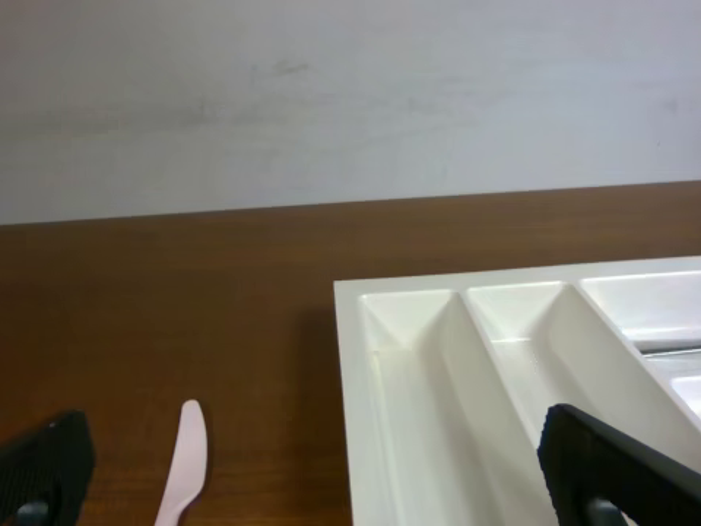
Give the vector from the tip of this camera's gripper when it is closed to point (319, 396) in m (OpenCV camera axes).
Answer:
(-0.015, 0.060, 0.236)

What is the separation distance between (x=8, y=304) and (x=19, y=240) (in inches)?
6.54

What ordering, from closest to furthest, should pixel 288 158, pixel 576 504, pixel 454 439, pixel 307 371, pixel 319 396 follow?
pixel 576 504 < pixel 454 439 < pixel 319 396 < pixel 307 371 < pixel 288 158

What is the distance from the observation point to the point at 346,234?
1.785 ft

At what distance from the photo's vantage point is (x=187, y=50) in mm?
519

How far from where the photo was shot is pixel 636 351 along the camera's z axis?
0.288 metres

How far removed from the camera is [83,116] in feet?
1.790

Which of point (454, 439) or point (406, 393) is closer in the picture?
point (454, 439)

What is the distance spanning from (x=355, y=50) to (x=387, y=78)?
0.157ft

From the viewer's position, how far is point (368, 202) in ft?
2.034

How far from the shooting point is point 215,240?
547mm

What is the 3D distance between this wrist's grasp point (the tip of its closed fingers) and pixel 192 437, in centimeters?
24.1

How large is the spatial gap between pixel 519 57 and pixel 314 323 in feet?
1.272

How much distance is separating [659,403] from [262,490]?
8.82 inches

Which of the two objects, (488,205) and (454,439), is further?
(488,205)

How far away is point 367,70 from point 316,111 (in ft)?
0.244

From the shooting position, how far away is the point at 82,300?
44.7 centimetres

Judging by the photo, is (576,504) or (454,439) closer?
(576,504)

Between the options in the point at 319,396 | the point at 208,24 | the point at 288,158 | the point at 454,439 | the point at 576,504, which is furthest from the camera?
the point at 288,158

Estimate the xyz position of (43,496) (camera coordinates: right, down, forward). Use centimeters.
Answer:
(-5.2, 4.0, 7.7)

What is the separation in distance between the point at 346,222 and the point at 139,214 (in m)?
0.279

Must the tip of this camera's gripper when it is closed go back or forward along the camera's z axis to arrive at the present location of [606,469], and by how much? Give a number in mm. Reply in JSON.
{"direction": "back", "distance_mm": 18}

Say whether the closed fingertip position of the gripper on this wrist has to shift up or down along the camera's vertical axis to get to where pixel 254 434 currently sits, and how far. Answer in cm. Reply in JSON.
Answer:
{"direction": "down", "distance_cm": 7.8}

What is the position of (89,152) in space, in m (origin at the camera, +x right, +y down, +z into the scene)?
(-0.324, -0.137, 0.567)

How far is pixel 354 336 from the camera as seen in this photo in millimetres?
309

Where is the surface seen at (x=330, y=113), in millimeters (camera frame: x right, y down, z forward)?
(-24, -178, 564)

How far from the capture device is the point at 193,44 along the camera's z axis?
0.517m
